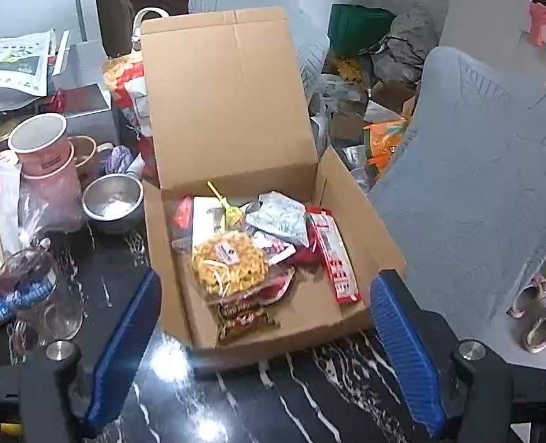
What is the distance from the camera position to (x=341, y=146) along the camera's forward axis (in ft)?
5.658

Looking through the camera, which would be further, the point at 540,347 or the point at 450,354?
the point at 540,347

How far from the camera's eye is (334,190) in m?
0.533

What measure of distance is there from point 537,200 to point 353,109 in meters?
1.221

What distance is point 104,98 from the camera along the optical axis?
585 millimetres

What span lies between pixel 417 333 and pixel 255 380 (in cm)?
38.6

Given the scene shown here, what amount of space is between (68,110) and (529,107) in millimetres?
835

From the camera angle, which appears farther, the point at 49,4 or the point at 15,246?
the point at 49,4

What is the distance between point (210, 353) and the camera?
0.382 m

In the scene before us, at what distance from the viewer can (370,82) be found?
198.6cm

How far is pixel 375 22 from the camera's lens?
1.962m

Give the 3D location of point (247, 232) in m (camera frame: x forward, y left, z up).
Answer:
(0.494, 0.032, -0.015)

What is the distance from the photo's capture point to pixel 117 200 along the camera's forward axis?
57.8 centimetres

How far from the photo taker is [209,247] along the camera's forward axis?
1.525ft

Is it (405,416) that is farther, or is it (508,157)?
(508,157)

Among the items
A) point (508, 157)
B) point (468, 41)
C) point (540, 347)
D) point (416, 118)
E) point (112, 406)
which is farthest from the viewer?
point (468, 41)

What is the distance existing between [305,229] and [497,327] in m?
1.167

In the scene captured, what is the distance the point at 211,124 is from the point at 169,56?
0.118m

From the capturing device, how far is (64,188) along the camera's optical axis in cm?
46.1

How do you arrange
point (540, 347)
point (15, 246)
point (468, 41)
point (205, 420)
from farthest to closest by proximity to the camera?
point (468, 41) → point (540, 347) → point (15, 246) → point (205, 420)

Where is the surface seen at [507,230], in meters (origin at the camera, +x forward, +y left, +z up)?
(0.639, -0.444, -0.031)

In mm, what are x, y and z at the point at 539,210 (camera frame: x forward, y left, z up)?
(587, -487, 3)

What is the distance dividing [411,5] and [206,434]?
2.274 meters
